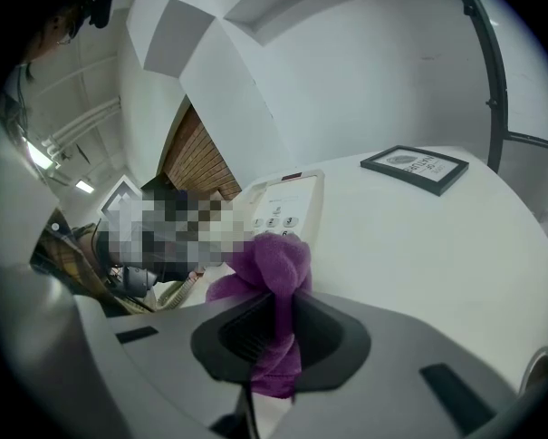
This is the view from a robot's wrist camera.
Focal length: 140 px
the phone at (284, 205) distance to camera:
19 centimetres
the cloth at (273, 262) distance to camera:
10 centimetres
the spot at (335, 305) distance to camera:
7 centimetres
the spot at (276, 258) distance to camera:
10 centimetres
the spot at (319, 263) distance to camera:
17 centimetres
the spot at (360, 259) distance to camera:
14 centimetres
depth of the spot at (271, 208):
20 centimetres
